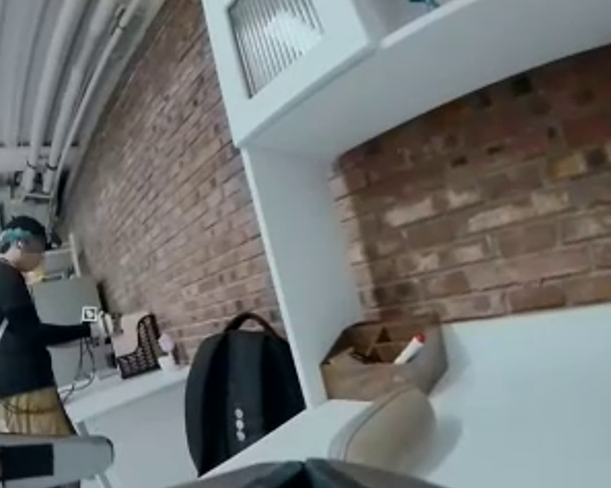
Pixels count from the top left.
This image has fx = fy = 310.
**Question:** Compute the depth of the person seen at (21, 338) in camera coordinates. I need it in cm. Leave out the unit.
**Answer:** 97.8

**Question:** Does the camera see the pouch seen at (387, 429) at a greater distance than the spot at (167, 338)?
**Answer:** No.

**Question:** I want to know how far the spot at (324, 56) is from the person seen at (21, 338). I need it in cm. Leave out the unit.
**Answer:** 146.5

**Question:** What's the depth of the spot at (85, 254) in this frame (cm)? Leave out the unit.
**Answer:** 250.4

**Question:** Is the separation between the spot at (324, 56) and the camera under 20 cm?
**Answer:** No.

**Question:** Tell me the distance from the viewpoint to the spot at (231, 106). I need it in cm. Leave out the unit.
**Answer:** 56.4

